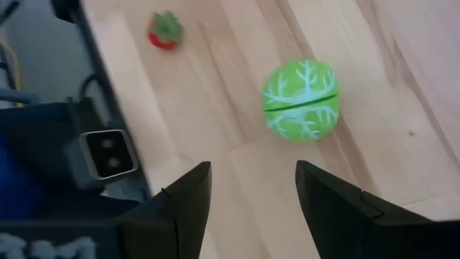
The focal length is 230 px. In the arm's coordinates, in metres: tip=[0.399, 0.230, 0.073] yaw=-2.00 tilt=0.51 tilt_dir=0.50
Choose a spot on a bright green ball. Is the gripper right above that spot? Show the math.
Bright green ball: at (300, 89)
Spot straight below the gripper: (285, 149)
Error right in the picture ≈ 0.017 m
Error up in the picture ≈ 0.041 m
Picture right, in the arm's axes = (cos(yaw), sin(yaw)) = (cos(-2.00), sin(-2.00)) = (-0.416, -0.909)
Picture up, in the arm's axes = (-sin(yaw), cos(yaw)) = (0.909, -0.416)
Move = error right × picture right + error up × picture up = 0.017 × (-0.416, -0.909) + 0.041 × (0.909, -0.416) = (0.030, -0.033) m
Target = tip + move = (0.399, 0.230) + (0.030, -0.033) = (0.429, 0.197) m
Length of the move = √(0.030² + (-0.033)²) = 0.045 m
Lined up (within 0.02 m)? 0.045 ≥ 0.02, so no
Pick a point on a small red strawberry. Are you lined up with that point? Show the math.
Small red strawberry: at (165, 32)
Spot straight below the gripper: (285, 149)
Error right in the picture ≈ -0.098 m
Error up in the picture ≈ 0.096 m
Picture right, in the arm's axes = (cos(yaw), sin(yaw)) = (cos(-2.00), sin(-2.00)) = (-0.416, -0.909)
Picture up, in the arm's axes = (-sin(yaw), cos(yaw)) = (0.909, -0.416)
Move = error right × picture right + error up × picture up = -0.098 × (-0.416, -0.909) + 0.096 × (0.909, -0.416) = (0.128, 0.049) m
Target = tip + move = (0.399, 0.230) + (0.128, 0.049) = (0.527, 0.279) m
Length of the move = √(0.128² + 0.049²) = 0.137 m
Lined up (within 0.02 m)? 0.137 ≥ 0.02, so no
